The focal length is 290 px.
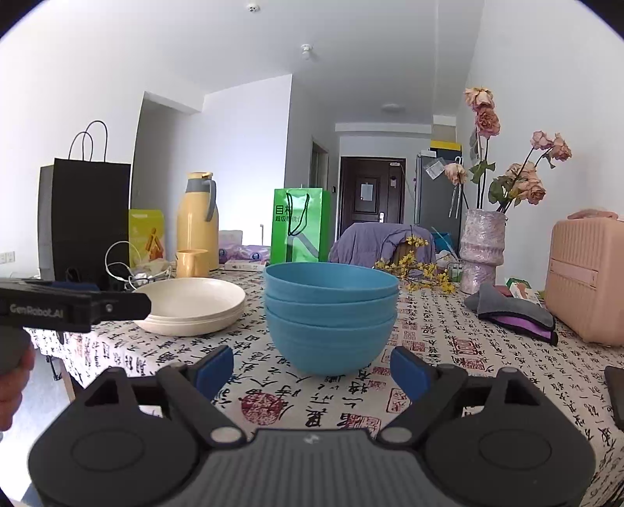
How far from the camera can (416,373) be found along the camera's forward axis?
10.5 centimetres

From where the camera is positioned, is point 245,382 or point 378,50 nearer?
point 245,382

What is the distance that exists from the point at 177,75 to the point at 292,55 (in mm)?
1459

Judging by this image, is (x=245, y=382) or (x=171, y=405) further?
(x=245, y=382)

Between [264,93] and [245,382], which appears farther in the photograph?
[264,93]

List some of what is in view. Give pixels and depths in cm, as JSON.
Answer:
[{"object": "patterned tablecloth", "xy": [477, 338], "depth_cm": 41.0}, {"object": "blue bowls", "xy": [332, 312], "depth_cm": 24.7}]

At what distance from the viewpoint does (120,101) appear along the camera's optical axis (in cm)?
206.6

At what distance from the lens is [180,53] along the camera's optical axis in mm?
2081

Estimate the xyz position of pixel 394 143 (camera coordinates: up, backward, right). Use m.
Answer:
(2.423, -4.549, 1.430)

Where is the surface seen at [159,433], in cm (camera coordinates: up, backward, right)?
(-3.4, -5.1, -3.4)

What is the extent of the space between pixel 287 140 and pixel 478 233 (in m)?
2.82

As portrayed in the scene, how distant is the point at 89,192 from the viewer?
0.52m

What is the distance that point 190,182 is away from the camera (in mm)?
804

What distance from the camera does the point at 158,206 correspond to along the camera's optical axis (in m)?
3.74

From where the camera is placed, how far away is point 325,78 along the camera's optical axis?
9.314 ft

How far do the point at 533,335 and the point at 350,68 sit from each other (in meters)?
3.24

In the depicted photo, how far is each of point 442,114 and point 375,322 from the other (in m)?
4.09

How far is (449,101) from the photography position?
2.76 m
